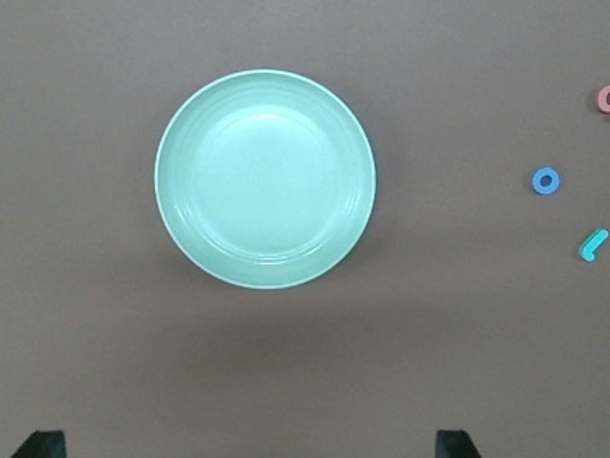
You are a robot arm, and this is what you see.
The distance between the camera and pixel (478, 21) comes out to 56 cm.
As the crow flies, pixel (249, 353) to pixel (525, 224) is 29 cm.
The camera sees pixel (544, 100) at a depth of 57 cm.
The distance between the lens and pixel (525, 224) is 59 cm.
The distance from the camera to pixel (249, 353) is 61 cm.
